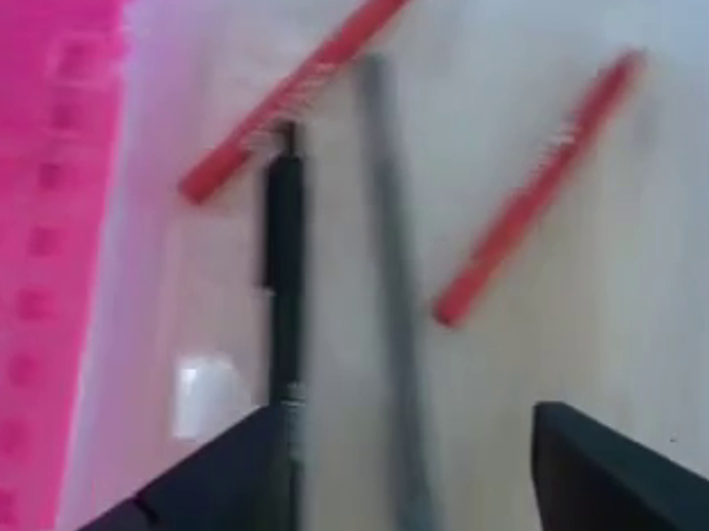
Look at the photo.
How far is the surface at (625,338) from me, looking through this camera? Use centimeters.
18.6 centimeters.
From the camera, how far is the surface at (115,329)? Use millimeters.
184 millimeters.
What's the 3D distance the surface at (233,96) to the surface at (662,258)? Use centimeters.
11.9 centimeters.
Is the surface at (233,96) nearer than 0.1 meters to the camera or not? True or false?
False.
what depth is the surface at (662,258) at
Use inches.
7.5 inches.
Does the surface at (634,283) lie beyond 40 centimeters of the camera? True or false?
False.
